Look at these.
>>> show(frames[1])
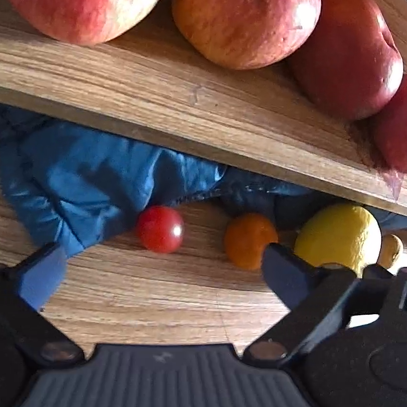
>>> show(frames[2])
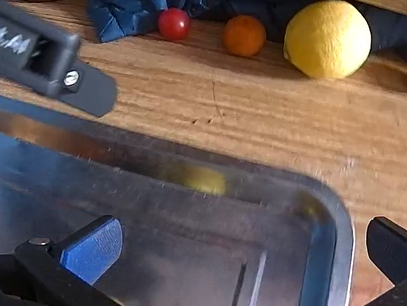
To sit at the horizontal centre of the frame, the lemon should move left.
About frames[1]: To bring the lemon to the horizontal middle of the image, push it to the left.
